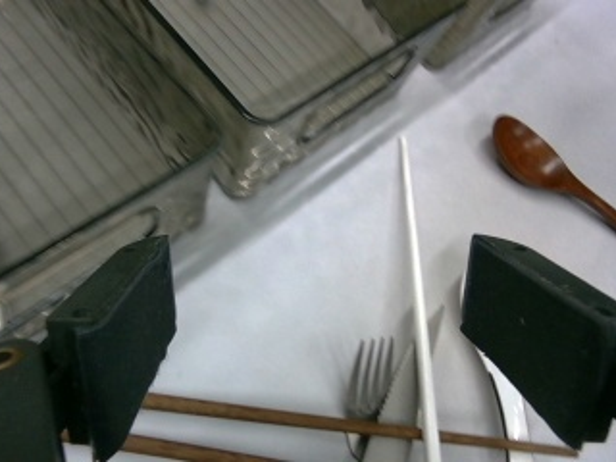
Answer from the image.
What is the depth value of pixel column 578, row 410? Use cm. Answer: 7.3
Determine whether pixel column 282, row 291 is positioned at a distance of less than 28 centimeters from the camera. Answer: Yes
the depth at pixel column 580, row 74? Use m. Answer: 0.357
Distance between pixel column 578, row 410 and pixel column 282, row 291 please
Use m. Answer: 0.159
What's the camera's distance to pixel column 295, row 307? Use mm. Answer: 220
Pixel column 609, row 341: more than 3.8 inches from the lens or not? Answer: No
